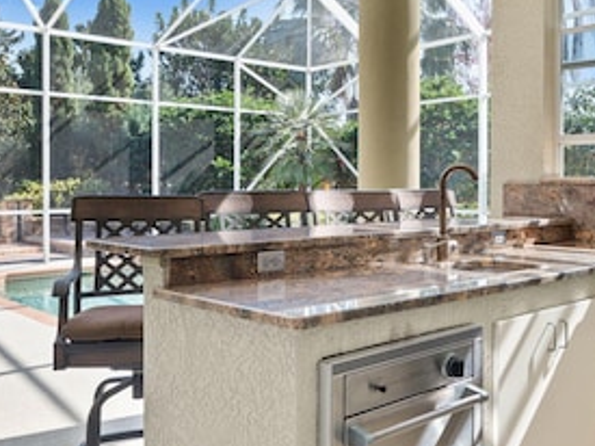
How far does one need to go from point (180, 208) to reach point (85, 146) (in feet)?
23.9

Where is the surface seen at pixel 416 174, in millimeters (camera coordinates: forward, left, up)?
(4598, -805, 329)

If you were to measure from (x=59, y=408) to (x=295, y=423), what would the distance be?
2704 millimetres

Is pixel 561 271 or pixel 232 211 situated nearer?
pixel 561 271

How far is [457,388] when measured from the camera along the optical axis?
6.30ft

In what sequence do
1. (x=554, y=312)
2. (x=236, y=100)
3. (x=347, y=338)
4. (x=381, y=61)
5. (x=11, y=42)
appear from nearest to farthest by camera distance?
(x=347, y=338), (x=554, y=312), (x=381, y=61), (x=11, y=42), (x=236, y=100)

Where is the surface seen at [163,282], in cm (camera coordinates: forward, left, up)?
(199, 36, -16)

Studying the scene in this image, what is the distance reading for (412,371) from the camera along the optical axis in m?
1.81

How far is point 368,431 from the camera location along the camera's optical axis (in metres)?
1.71

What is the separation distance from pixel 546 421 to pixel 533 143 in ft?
5.92

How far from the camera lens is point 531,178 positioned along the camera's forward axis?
3.65 meters

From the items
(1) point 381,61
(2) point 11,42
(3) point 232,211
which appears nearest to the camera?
(3) point 232,211

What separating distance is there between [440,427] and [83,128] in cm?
869

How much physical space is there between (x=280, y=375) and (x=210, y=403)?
30cm

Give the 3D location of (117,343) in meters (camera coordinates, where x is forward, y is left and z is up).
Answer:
(2.42, 0.59, -0.39)

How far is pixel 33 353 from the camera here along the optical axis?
5008 mm

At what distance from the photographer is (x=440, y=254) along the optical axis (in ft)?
8.78

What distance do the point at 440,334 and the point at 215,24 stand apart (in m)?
9.17

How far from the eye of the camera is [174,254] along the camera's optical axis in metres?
1.98

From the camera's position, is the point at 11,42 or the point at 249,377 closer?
the point at 249,377

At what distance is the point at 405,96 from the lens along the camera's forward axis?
14.4ft

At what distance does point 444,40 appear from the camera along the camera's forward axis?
8615mm
